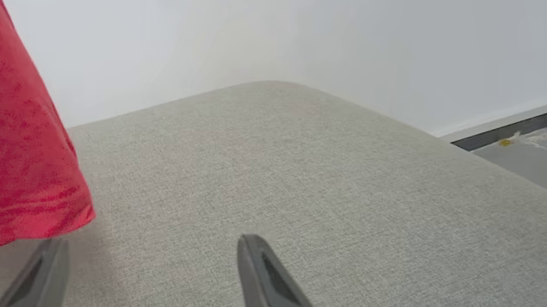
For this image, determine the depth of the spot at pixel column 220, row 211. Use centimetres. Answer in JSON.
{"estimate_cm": 30.2}
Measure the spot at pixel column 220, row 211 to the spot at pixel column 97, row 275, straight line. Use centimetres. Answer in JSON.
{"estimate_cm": 10.0}
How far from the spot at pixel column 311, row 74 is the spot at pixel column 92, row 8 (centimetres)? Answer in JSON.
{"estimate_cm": 39.4}
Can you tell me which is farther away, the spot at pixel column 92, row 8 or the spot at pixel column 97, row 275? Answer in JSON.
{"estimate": "spot at pixel column 92, row 8"}
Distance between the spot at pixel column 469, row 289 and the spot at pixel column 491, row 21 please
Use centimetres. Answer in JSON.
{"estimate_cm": 83.2}
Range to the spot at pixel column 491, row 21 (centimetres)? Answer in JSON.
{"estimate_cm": 96.3}
